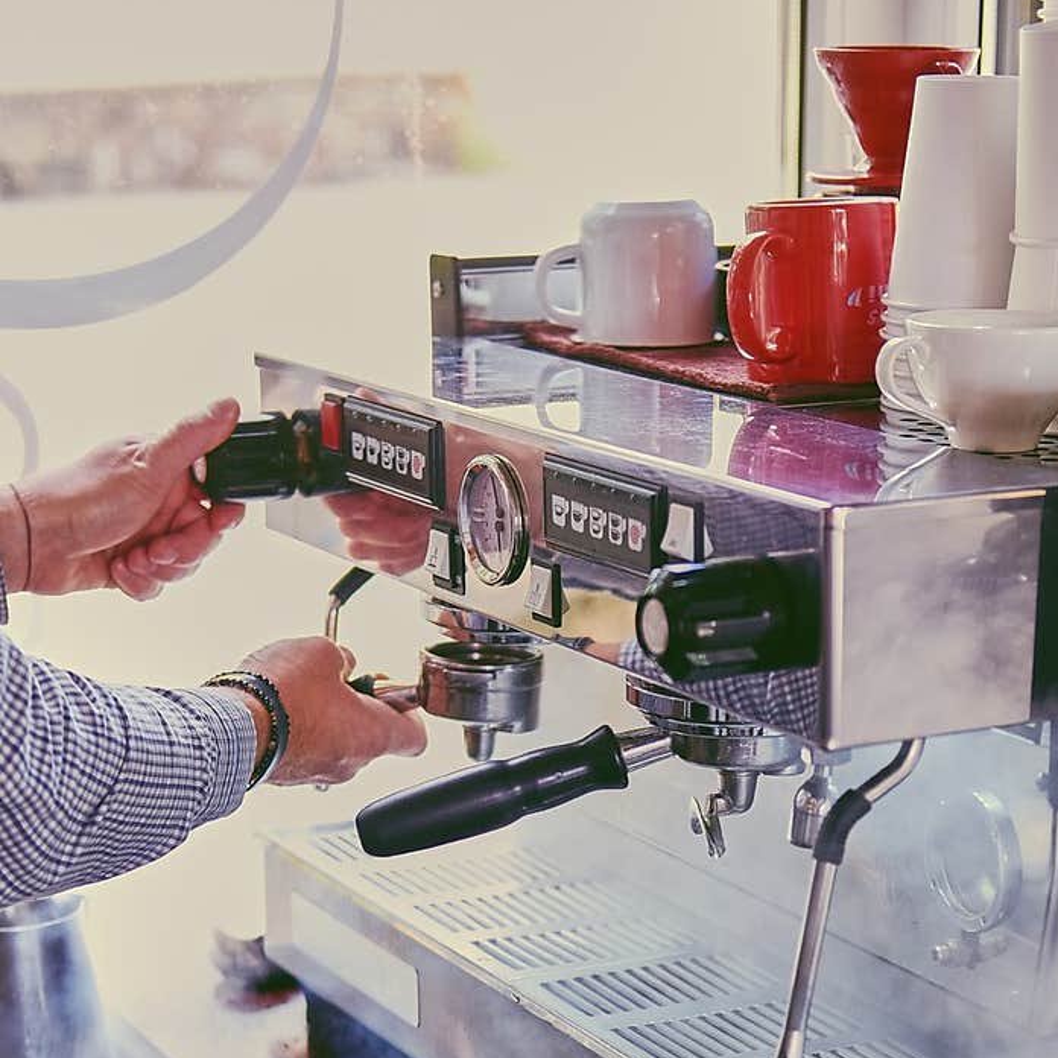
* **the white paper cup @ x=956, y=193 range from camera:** 1976 mm
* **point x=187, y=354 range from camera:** 2898 mm
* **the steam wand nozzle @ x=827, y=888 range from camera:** 1892 mm
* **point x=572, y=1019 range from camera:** 2131 mm
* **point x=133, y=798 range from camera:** 2005 mm
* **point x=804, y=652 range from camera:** 1762 mm
